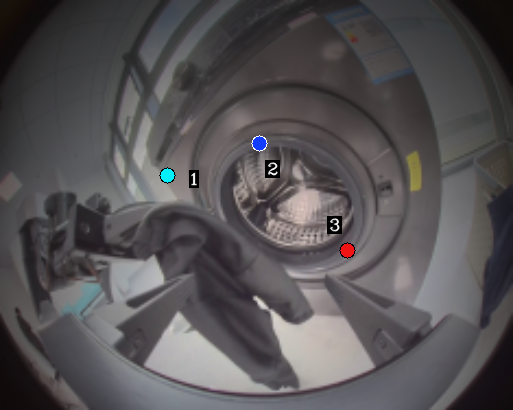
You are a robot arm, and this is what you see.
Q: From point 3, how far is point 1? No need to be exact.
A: About 50 centimetres.
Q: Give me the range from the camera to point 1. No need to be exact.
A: About 37 centimetres.
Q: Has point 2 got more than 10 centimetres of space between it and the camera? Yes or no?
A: Yes.
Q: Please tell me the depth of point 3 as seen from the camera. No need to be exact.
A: About 24 centimetres.
